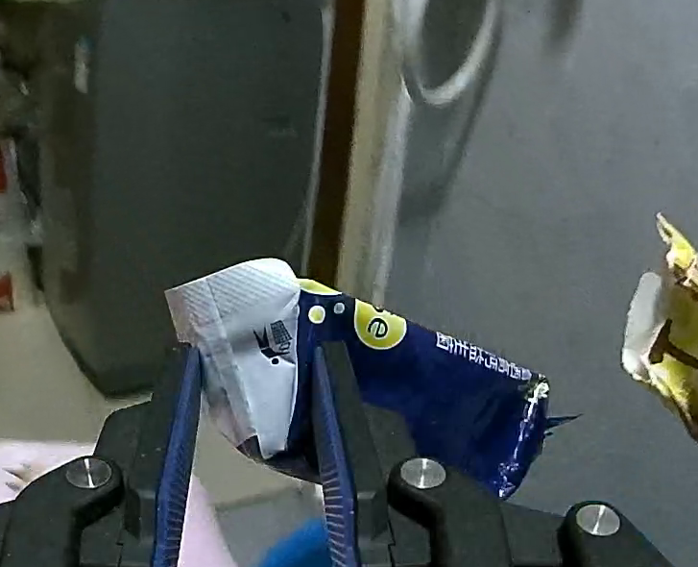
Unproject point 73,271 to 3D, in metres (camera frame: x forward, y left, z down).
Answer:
(1.199, 0.603, -0.017)

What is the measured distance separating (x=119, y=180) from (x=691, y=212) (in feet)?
3.092

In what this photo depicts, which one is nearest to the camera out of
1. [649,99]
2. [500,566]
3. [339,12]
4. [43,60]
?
[500,566]

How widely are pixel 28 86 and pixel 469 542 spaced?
5.304 feet

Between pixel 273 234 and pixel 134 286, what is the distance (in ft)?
1.071

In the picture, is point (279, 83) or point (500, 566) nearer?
point (500, 566)

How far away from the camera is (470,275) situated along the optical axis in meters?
0.945

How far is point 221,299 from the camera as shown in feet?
0.400

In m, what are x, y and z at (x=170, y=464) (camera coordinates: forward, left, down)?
(0.081, 0.025, 0.027)

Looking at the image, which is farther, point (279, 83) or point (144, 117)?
point (279, 83)

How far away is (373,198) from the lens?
0.925 m

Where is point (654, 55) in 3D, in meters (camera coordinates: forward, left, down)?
(0.625, -0.393, -0.264)

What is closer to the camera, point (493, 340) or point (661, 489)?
point (661, 489)

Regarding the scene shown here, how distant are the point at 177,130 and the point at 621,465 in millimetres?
958

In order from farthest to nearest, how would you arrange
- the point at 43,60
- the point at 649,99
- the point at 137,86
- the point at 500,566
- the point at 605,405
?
the point at 43,60, the point at 137,86, the point at 605,405, the point at 649,99, the point at 500,566

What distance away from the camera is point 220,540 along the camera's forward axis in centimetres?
33.9

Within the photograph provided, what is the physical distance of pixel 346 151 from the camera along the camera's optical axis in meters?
0.935

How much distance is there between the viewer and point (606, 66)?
68.5cm

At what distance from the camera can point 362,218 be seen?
0.946 meters

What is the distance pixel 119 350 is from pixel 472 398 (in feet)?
3.805

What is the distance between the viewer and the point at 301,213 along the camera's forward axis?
1.313 metres

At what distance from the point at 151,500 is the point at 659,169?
733 millimetres

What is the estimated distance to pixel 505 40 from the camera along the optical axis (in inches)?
32.02
